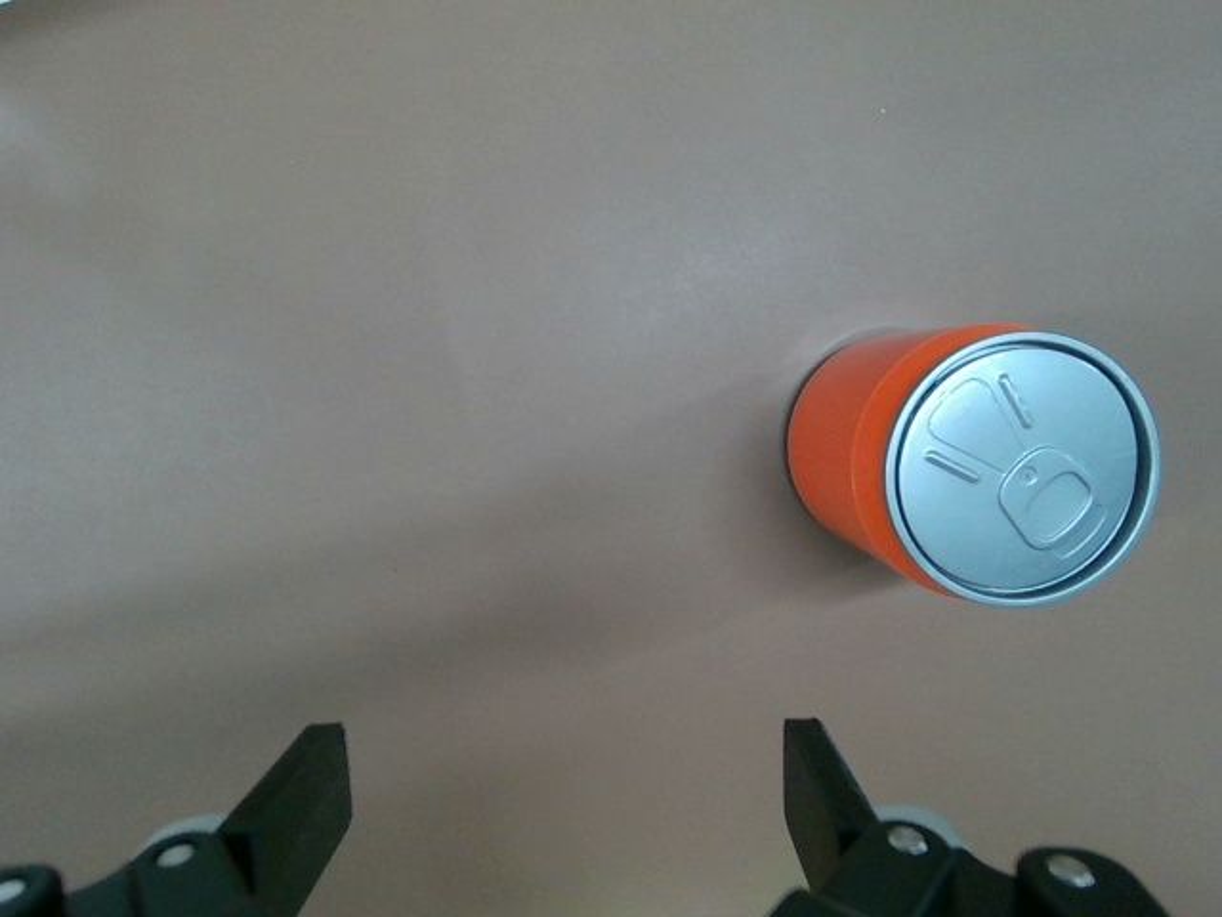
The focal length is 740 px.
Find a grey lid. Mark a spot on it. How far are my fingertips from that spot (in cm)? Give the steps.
Where the fingertips would meet: at (567, 730), depth ~ 16.4 cm
Grey lid: at (1024, 444), depth ~ 43.4 cm
Forward = object depth - fingertip depth = 43.4 - 16.4 = 27.0 cm
Right of the fingertips ~ 25.3 cm
Down from the fingertips ~ -7.0 cm
Distance = sqrt(forward**2 + right**2 + down**2) = sqrt(27.0**2 + 25.3**2 + (-7.0)**2) = 37.7 cm
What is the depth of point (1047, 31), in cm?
59.3
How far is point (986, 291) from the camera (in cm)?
61.9
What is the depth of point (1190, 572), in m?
0.653
